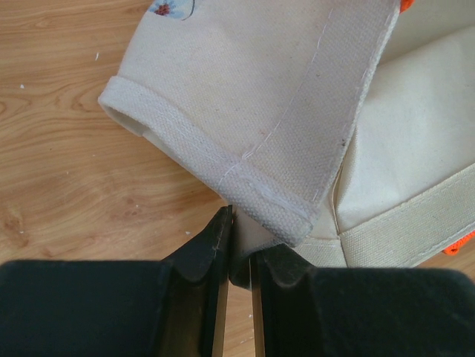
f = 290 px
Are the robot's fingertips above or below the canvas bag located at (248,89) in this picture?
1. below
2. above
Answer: 1. below
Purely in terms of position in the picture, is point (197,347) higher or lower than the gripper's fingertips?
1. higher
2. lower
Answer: 2. lower
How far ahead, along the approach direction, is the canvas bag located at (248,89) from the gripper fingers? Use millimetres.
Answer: 6 mm
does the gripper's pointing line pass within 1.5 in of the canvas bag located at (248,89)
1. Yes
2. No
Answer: 2. No
